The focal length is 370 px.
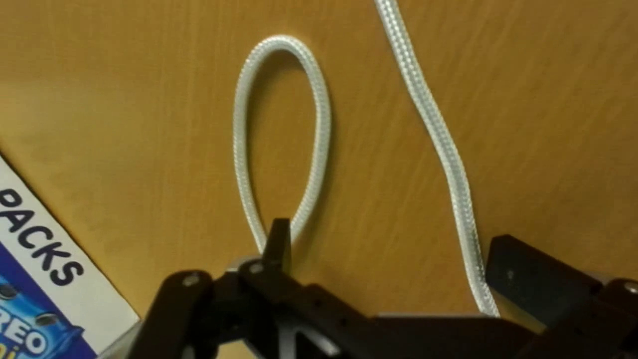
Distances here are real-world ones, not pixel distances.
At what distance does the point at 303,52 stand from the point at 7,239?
261 millimetres

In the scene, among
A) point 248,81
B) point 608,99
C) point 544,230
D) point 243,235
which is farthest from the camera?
point 243,235

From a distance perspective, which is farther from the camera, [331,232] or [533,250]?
[331,232]

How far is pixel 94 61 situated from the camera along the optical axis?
213 millimetres

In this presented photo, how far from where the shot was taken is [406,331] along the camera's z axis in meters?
0.089

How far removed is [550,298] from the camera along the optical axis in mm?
93

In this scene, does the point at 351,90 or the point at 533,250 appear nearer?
the point at 533,250

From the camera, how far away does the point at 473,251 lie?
0.153 meters

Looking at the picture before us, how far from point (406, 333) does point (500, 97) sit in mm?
90

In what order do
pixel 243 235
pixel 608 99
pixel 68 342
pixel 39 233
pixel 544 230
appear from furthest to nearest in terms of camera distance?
pixel 39 233, pixel 68 342, pixel 243 235, pixel 544 230, pixel 608 99

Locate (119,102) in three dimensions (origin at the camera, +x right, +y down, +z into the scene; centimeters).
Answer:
(-11.8, -4.6, 21.5)

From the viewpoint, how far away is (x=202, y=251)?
22.9 centimetres

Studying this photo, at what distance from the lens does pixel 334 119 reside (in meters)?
0.160

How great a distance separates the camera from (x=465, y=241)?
0.153 meters

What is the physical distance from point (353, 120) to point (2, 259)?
26.7cm

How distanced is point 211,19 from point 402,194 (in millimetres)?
119

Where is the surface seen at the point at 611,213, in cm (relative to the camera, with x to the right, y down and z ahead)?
(10.1, 1.1, 12.7)

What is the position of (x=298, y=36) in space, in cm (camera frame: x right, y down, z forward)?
(-1.0, -6.1, 15.4)

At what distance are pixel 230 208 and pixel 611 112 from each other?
173 mm

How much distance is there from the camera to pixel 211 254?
0.226 meters

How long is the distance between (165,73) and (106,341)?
0.665 ft

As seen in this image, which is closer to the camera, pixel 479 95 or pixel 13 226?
pixel 479 95

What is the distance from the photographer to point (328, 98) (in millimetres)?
157
